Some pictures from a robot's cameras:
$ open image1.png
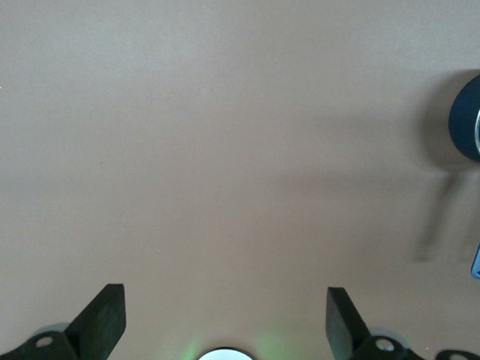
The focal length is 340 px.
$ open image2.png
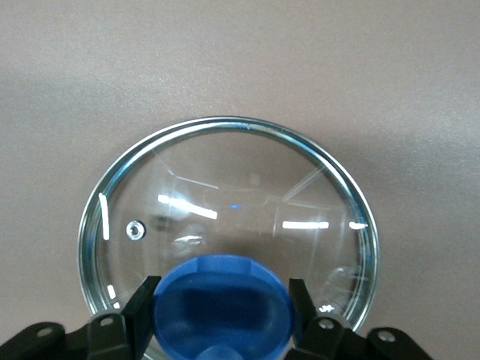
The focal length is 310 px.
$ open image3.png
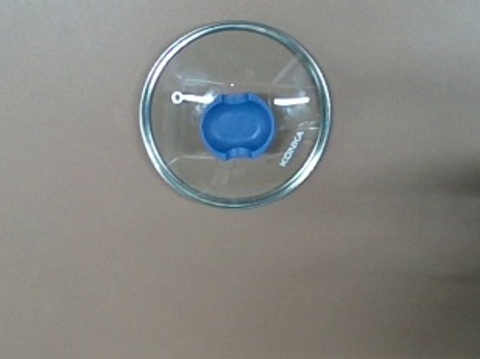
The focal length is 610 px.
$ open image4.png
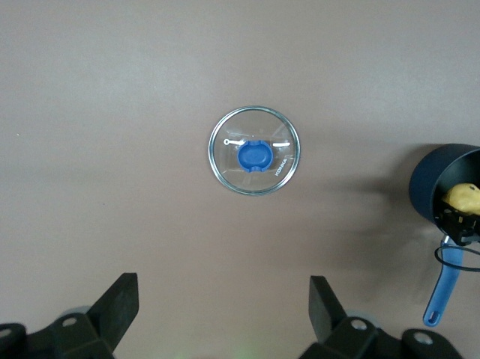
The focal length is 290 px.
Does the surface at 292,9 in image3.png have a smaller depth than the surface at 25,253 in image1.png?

Yes.

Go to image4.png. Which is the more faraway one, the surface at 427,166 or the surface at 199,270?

The surface at 199,270.

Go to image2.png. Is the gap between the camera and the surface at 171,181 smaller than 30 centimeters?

Yes.

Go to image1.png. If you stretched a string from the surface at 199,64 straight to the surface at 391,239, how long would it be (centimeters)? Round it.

47 centimeters.

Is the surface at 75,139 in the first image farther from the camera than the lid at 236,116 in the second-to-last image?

Yes.

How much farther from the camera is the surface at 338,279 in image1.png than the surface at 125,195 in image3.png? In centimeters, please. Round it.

9 centimeters.

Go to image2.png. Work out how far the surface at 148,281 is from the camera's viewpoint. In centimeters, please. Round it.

15 centimeters.

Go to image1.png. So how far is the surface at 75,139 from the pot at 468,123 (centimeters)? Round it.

65 centimeters.

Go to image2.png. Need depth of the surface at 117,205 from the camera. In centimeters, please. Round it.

18 centimeters.

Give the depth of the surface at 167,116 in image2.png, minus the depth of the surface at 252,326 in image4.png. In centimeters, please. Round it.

-48 centimeters.

